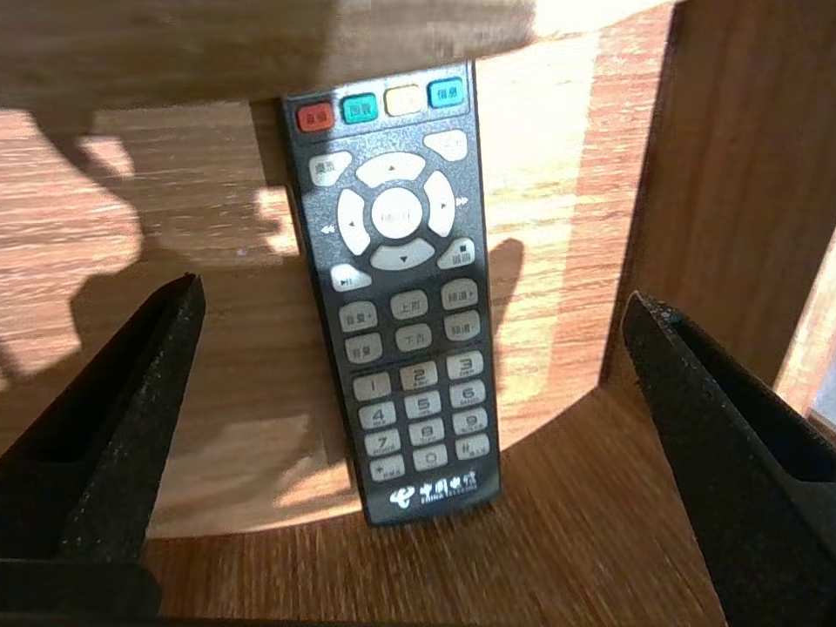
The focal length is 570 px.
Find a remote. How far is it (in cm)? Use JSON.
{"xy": [380, 133], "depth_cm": 13.9}
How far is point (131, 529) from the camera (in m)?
0.086
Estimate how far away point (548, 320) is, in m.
0.196
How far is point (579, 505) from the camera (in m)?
0.189
